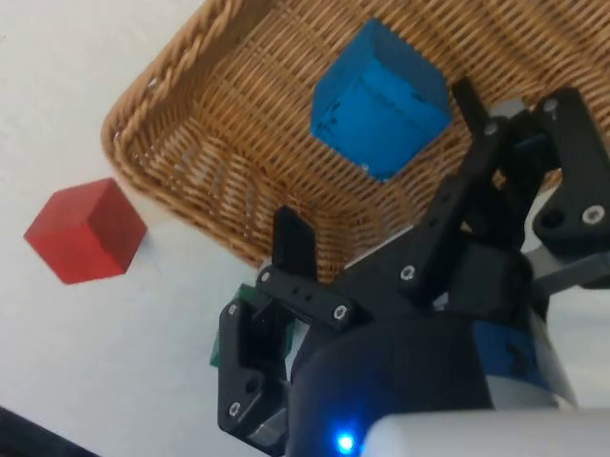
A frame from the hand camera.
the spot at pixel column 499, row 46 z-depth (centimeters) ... 30
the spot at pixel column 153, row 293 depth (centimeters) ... 48
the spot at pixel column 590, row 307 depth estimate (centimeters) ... 44
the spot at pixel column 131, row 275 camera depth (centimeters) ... 47
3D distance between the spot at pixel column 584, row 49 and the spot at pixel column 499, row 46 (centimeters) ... 4
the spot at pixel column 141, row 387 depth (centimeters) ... 57
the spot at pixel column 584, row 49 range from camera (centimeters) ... 30
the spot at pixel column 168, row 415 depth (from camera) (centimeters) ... 60
